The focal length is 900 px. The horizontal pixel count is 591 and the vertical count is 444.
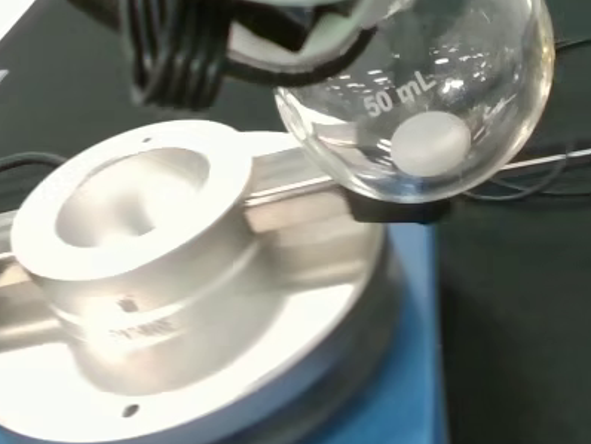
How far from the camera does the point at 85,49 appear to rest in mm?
696

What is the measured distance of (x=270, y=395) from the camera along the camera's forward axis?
0.245 m

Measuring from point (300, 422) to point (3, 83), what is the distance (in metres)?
0.508

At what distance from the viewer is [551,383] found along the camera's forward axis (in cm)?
32.6

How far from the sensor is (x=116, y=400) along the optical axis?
9.99 inches

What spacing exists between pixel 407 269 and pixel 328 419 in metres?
0.065

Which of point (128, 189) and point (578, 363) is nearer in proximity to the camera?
point (128, 189)

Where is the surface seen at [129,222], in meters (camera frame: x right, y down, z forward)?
(-0.053, 0.000, 0.294)

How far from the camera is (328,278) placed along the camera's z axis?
266 millimetres

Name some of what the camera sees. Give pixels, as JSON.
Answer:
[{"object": "flask", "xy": [425, 79]}]

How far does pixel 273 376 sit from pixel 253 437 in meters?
0.021

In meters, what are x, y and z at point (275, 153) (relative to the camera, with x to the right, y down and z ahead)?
(-0.006, -0.021, 0.285)

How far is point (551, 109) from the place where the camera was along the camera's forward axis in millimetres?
465

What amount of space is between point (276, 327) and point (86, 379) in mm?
58

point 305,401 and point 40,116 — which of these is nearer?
point 305,401

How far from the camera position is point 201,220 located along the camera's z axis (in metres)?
0.262

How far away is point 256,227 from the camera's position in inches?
10.79

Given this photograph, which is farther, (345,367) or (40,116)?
(40,116)
